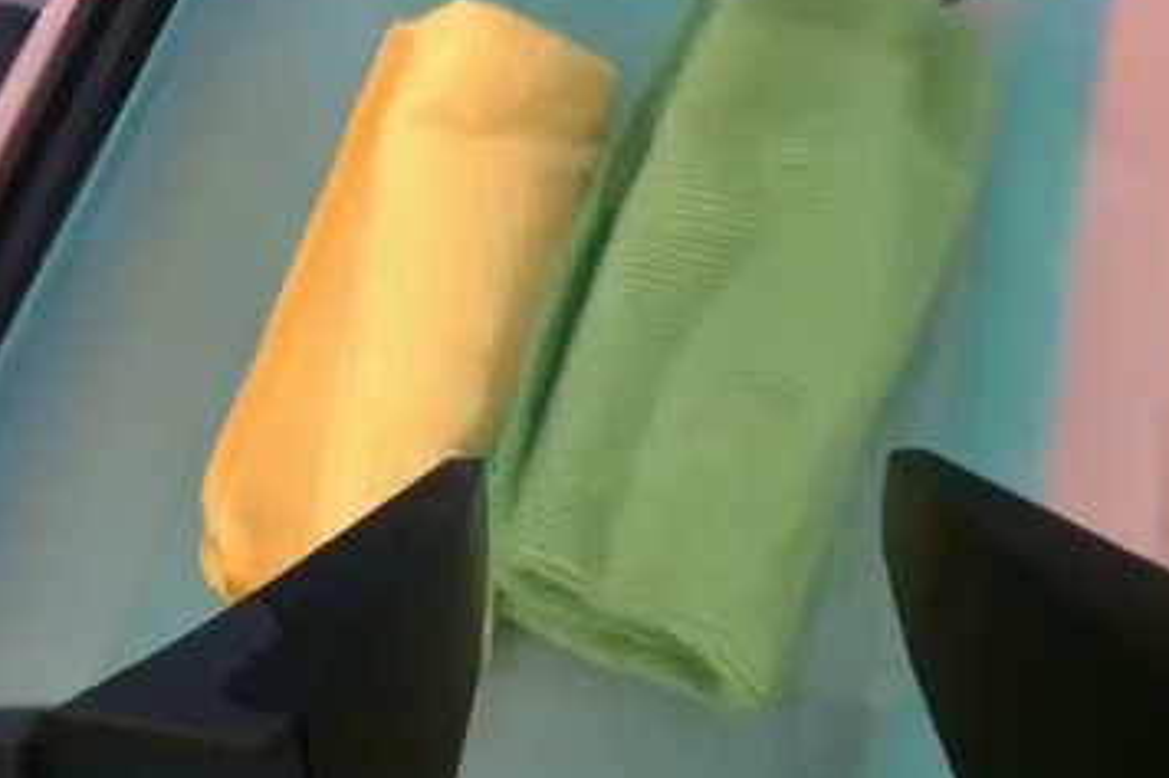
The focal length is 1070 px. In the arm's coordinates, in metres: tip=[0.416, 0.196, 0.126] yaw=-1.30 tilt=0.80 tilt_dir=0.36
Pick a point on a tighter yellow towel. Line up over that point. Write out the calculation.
Tighter yellow towel: pixel (392, 290)
Spot straight below the gripper: (685, 634)
Error right in the picture ≈ -0.056 m
Error up in the picture ≈ 0.067 m
Picture right, in the arm's axes = (cos(yaw), sin(yaw)) = (cos(-1.30), sin(-1.30)) = (0.267, -0.964)
Picture up, in the arm's axes = (-sin(yaw), cos(yaw)) = (0.964, 0.267)
Move = error right × picture right + error up × picture up = -0.056 × (0.267, -0.964) + 0.067 × (0.964, 0.267) = (0.050, 0.072) m
New position = tip + move = (0.416, 0.196) + (0.050, 0.072) = (0.466, 0.268) m
Length of the move = √(0.050² + 0.072²) = 0.088 m
Lined up before the move (within 0.02 m)? 0.088 ≥ 0.02, so no
